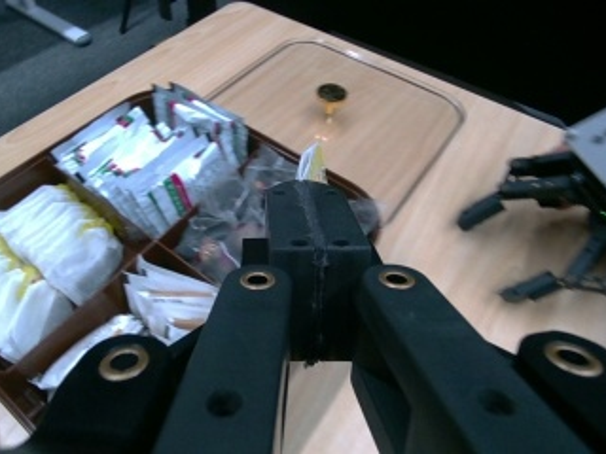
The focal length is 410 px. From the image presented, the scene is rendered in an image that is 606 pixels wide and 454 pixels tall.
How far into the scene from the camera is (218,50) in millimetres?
526

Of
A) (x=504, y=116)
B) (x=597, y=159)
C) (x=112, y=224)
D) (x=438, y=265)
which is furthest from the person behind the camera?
(x=504, y=116)

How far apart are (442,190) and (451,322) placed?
0.36 meters

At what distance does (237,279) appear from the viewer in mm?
79

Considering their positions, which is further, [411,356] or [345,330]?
[345,330]

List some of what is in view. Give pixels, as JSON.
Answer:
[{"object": "small white-and-yellow packet", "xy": [311, 163]}]

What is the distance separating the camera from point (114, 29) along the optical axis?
5.944 feet

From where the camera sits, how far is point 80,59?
165.7 centimetres

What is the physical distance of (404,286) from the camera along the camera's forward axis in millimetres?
79

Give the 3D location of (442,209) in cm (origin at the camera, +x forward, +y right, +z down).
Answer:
(39.5, 12.9, -1.7)

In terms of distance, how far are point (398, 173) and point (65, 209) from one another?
0.995ft

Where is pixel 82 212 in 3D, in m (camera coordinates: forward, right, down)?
(0.313, -0.175, -0.011)

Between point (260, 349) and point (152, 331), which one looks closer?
point (260, 349)

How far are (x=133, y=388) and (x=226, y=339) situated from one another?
1.5cm

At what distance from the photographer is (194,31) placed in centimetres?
54.8

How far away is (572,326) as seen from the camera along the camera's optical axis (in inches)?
13.29

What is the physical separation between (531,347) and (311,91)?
456 millimetres

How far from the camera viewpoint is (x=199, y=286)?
26.3 centimetres
